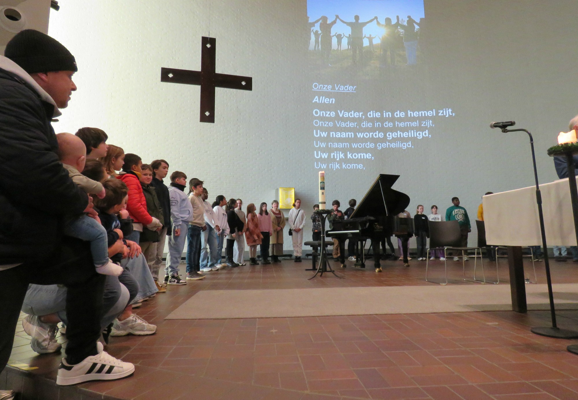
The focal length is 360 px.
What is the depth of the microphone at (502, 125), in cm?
233.2
